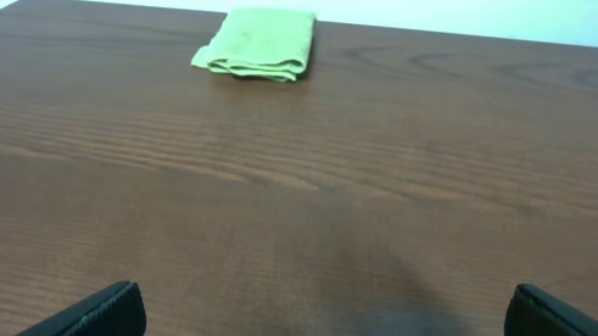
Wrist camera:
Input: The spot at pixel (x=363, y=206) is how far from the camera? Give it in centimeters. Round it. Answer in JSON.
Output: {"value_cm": 31}
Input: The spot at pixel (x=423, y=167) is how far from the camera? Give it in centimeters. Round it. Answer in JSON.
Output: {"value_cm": 35}
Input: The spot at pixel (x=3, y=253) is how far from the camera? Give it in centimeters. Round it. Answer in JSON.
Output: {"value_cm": 28}
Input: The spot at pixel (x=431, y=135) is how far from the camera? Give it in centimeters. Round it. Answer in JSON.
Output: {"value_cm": 38}
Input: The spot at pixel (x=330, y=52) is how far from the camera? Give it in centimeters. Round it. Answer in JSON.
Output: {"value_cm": 51}
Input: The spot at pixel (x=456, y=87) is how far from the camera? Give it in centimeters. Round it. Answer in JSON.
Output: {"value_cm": 45}
